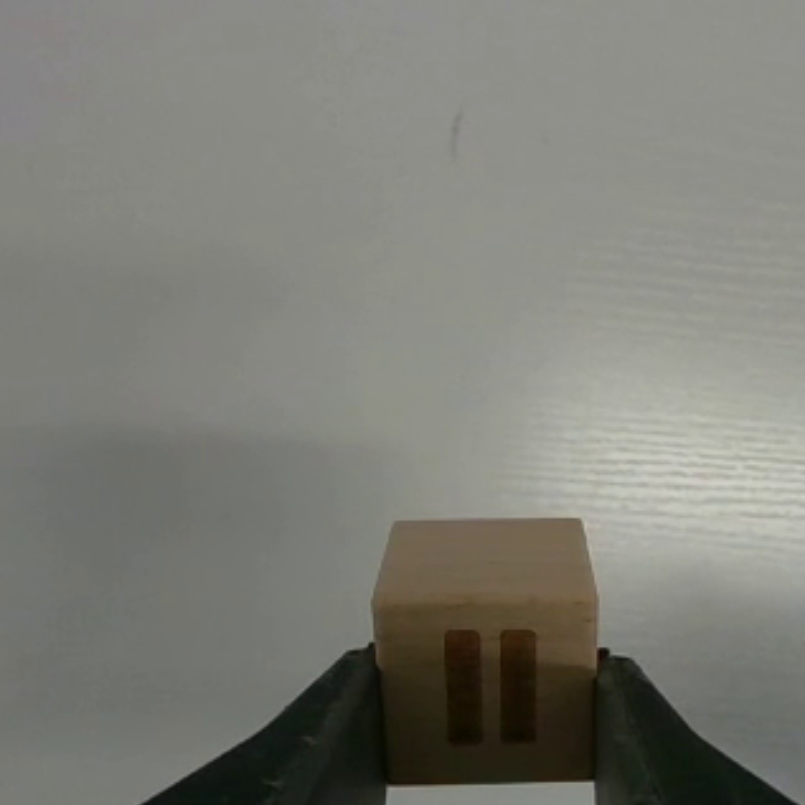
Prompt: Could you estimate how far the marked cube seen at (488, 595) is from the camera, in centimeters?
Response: Approximately 13.3 centimeters.

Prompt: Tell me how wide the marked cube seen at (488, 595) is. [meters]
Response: 0.030 meters wide.

